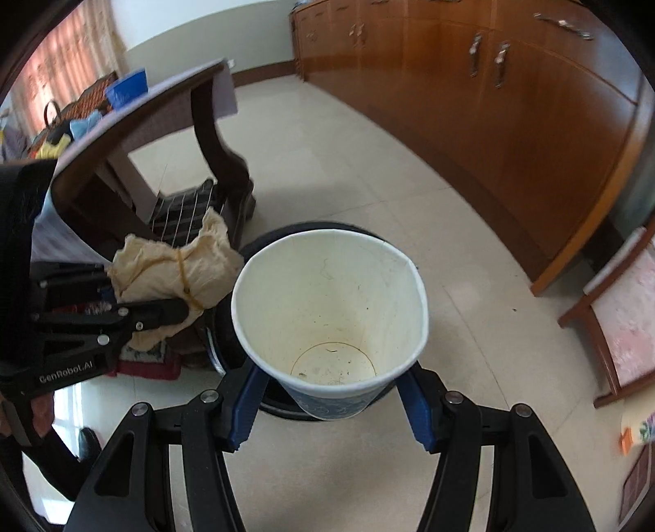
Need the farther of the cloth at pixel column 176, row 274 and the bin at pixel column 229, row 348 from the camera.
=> the bin
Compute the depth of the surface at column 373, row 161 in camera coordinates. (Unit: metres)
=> around 0.838 meters
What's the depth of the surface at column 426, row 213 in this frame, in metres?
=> around 0.675 meters
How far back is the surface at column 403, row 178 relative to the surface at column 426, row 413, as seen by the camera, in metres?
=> around 0.703 meters
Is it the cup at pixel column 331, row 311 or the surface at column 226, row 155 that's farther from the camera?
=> the surface at column 226, row 155
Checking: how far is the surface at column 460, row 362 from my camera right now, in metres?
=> around 0.445 meters
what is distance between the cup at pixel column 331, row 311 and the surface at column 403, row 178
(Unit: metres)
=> around 0.778 meters
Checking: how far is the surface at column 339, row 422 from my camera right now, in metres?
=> around 0.399 meters
